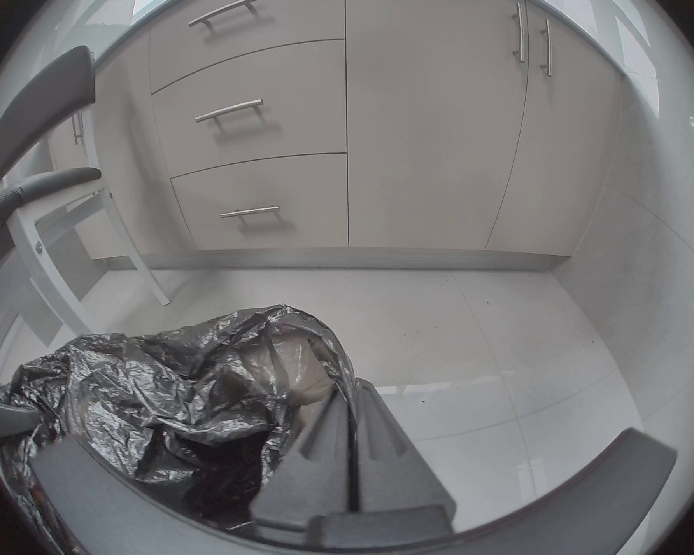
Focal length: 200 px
(1) how far the point at x=403, y=151 from the point at x=406, y=367
Give it in inches.
Solution: 16.9
(2) Of the point at x=403, y=151 and the point at x=183, y=196, which is a longer way from the camera?
Solution: point at x=183, y=196
(3) quick q: the point at x=504, y=134 under 26 inches from the cam? Return a boolean.
Solution: true
(4) Range to the point at x=447, y=126 in inches?
Solution: 12.2
(5) Looking at this photo, would you say the point at x=346, y=114 is nearer to the camera than the point at x=358, y=152? Return a boolean.
Solution: true
